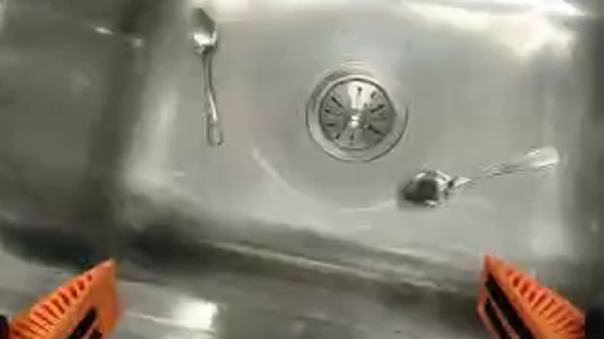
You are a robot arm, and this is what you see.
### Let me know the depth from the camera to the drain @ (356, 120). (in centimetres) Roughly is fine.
52 centimetres

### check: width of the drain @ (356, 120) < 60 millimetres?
Nope

